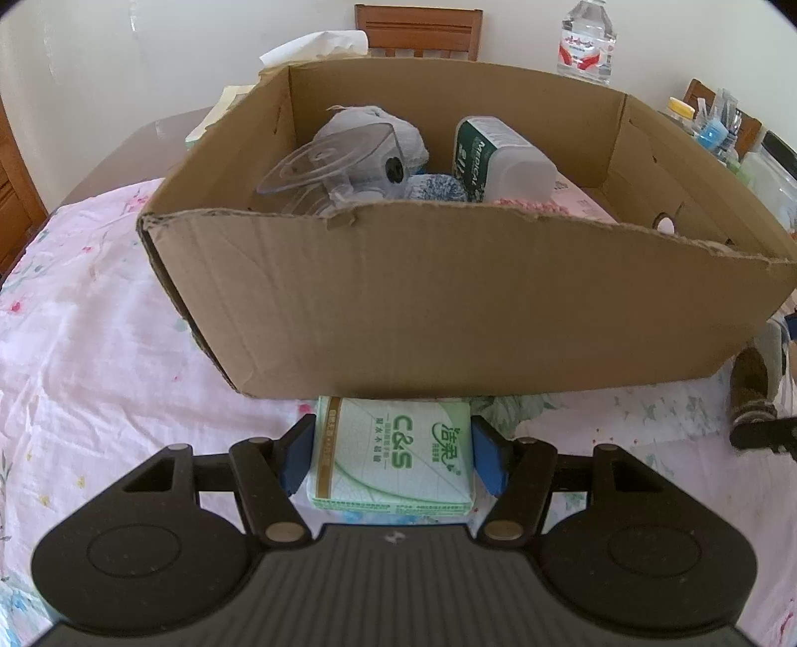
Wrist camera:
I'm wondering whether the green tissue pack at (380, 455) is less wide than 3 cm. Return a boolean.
False

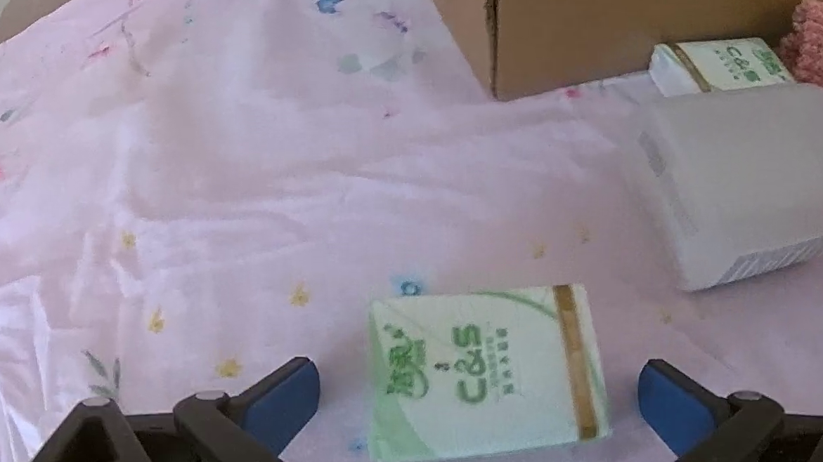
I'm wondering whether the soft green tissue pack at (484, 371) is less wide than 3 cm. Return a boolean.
False

